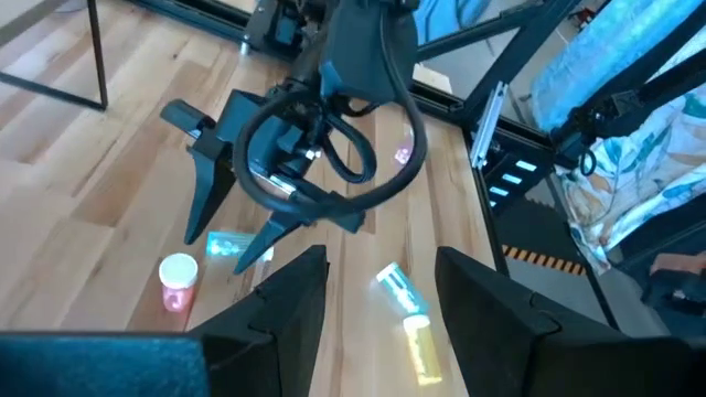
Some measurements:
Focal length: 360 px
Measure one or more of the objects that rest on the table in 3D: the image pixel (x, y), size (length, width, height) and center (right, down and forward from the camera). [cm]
small pink bottle: [178, 272]; [2.5, 2.4, 6.3]; [-14.3, 7.2, 29.1] cm

